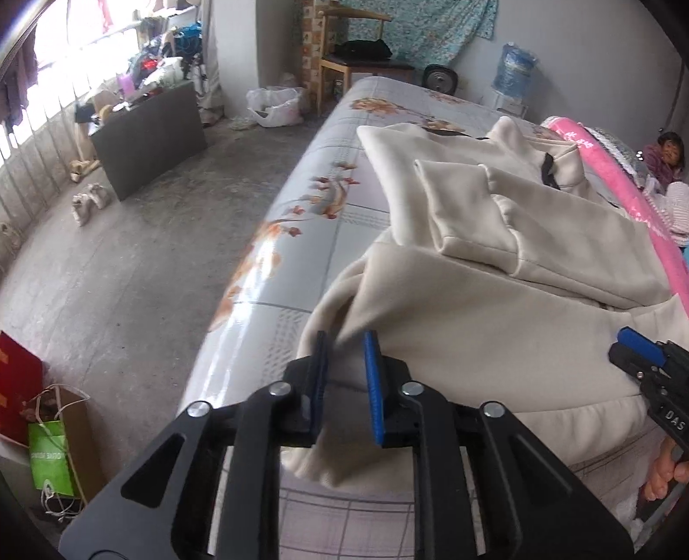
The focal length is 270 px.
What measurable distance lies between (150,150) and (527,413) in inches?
57.27

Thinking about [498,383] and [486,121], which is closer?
[498,383]

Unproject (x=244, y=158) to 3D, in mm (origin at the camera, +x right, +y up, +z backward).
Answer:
(-476, 573, -1109)

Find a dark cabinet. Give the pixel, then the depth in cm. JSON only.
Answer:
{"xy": [149, 135], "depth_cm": 84.2}

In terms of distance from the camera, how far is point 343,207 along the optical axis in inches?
8.07

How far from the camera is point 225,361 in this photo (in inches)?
5.39

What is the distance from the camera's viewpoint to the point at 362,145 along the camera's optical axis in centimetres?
26.6

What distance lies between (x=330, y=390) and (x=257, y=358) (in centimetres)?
4.5

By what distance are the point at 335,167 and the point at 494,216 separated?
0.150 metres

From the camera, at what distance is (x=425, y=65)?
52.57 inches

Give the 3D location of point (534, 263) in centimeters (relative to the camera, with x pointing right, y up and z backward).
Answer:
(13.7, 1.1, -15.6)

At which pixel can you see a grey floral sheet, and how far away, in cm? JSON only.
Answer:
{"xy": [336, 196], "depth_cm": 21.2}

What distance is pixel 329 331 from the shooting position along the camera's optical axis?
5.18 inches

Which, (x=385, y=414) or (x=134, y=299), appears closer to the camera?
(x=385, y=414)

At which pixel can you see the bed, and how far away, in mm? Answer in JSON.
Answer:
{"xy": [302, 241], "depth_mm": 184}

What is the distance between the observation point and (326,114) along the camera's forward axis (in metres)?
1.425

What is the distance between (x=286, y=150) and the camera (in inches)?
45.44

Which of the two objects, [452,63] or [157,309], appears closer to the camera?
[157,309]

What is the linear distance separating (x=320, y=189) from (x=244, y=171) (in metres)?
1.004

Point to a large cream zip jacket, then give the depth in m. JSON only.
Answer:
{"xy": [498, 309], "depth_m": 0.142}

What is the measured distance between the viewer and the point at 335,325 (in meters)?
0.134
